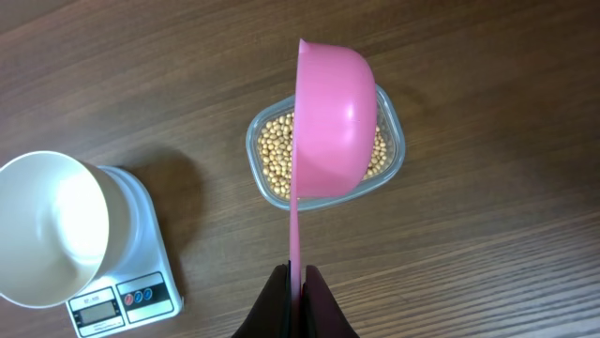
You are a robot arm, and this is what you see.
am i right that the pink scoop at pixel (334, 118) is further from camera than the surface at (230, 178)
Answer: No
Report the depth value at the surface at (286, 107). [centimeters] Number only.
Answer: 32.9
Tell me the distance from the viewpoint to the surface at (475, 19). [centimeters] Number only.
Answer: 37.6
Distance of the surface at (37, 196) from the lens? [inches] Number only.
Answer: 14.8
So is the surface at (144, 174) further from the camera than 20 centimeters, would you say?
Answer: Yes
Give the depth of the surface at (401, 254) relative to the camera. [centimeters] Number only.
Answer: 36.7
